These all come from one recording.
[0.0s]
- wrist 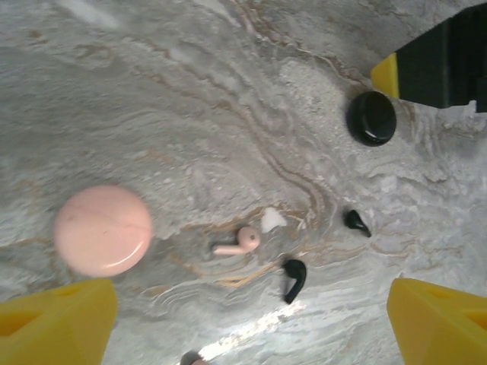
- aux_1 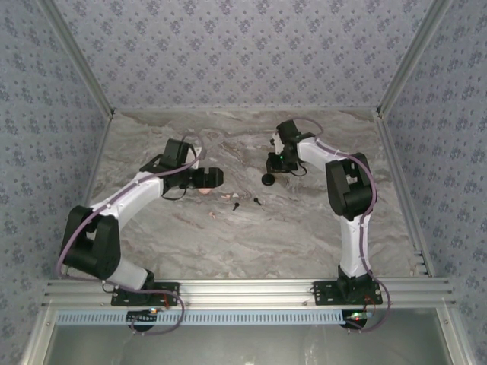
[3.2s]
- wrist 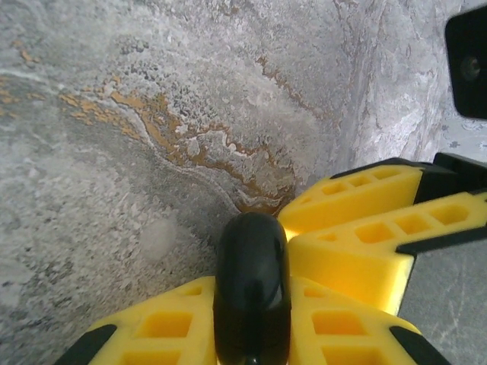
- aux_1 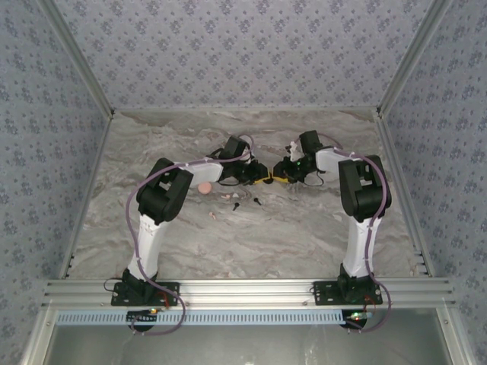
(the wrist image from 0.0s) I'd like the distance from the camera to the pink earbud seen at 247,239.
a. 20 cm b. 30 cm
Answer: a.
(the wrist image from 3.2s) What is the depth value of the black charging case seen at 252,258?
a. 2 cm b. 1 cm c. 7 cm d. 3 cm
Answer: c.
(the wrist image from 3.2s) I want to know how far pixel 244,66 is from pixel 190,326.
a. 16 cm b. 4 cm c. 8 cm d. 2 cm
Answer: c.
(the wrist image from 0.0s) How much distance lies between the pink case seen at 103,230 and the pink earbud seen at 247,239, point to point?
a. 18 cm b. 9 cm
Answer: b.
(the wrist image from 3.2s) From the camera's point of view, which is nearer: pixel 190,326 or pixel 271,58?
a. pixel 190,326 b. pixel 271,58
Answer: a.
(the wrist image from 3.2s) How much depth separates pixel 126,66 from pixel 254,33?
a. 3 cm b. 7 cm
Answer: a.
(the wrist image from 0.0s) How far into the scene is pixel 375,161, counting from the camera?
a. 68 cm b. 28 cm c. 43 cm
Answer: b.
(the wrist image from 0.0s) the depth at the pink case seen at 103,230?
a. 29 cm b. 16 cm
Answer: b.
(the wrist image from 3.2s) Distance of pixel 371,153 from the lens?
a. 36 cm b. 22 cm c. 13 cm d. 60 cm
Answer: b.
